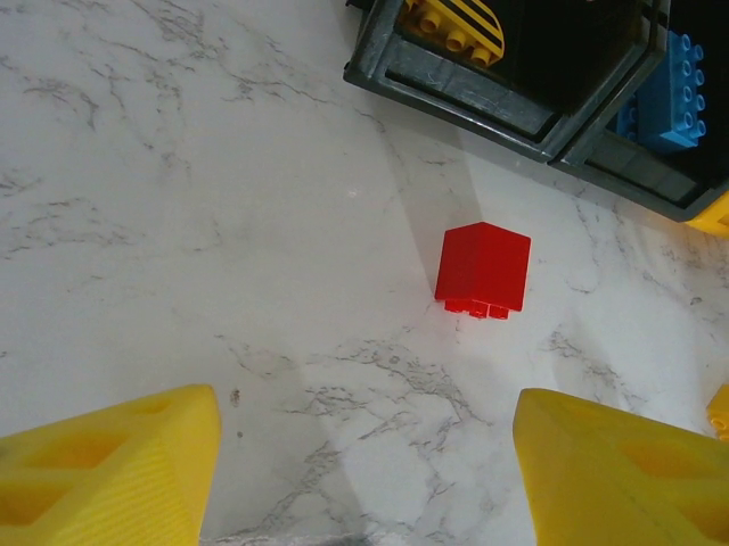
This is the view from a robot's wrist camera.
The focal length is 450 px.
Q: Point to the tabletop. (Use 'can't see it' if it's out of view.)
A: (x=171, y=171)
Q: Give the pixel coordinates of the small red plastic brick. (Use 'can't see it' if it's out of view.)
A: (x=483, y=267)
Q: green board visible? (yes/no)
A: no
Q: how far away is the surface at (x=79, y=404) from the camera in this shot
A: 168 millimetres
